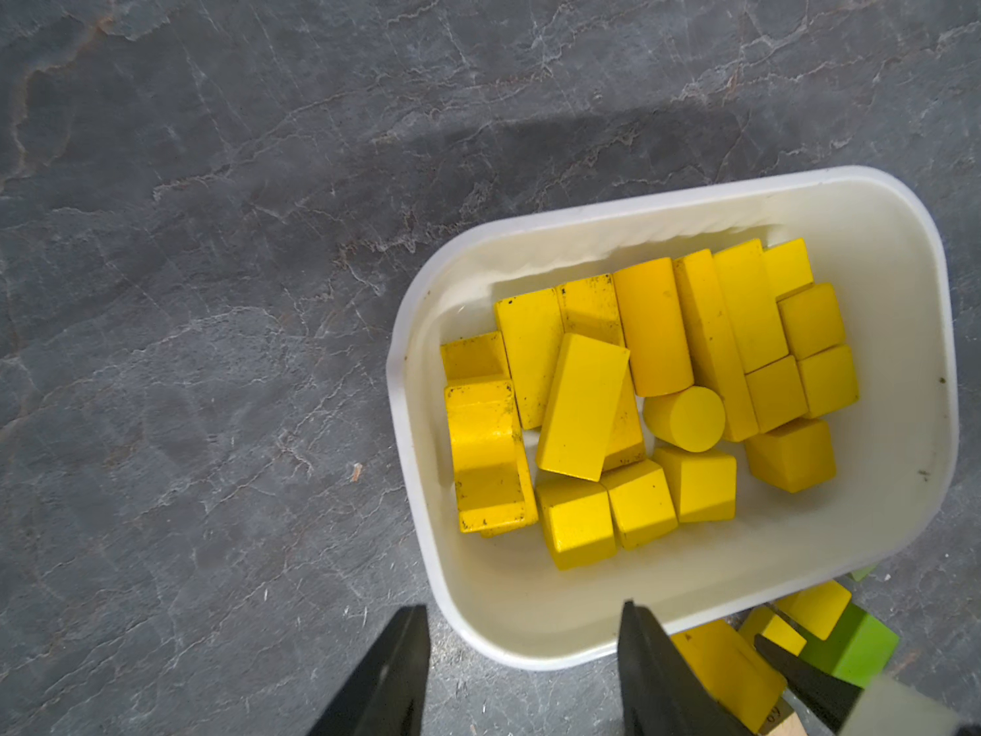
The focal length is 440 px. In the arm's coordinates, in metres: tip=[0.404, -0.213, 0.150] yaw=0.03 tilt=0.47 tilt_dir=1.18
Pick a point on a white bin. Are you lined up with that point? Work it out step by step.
White bin: at (910, 227)
Spot straight below the gripper: (475, 507)
Offset right in the picture: about 0.191 m
Offset up in the picture: about 0.111 m
Picture right, in the arm's axes = (cos(yaw), sin(yaw)) = (cos(0.03), sin(0.03)) = (1.000, 0.030)
Picture up, in the arm's axes = (-sin(yaw), cos(yaw)) = (-0.030, 1.000)
Move = offset right * picture right + offset up * picture up = 0.191 * (1.000, 0.030) + 0.111 * (-0.030, 1.000) = (0.188, 0.117) m
Target = tip + move = (0.404, -0.213) + (0.188, 0.117) = (0.592, -0.096) m
Distance to move = sqrt(0.188^2 + 0.117^2) = 0.221 m
Lined up (within 0.02 m)? 0.221 >= 0.02, so no
